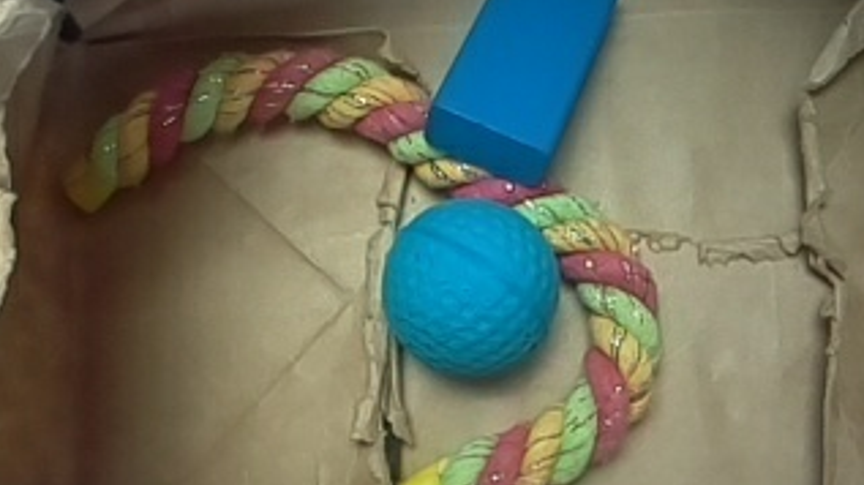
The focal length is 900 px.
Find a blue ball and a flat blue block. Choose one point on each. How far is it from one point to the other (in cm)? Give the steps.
Blue ball: at (472, 287), depth: about 19.1 cm
Flat blue block: at (521, 61), depth: about 21.1 cm
Difference in the image plane: about 5.6 cm
Depth difference = 21.1 - 19.1 = 2.0 cm
Distance = sqrt(difference in the image plane^2 + depth difference^2) = sqrt(5.6^2 + 2.0^2) = 5.9 cm
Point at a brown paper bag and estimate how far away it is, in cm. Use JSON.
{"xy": [246, 456], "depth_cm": 23.0}
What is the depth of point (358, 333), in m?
0.230
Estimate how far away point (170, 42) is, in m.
0.242
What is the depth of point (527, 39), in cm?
21.3
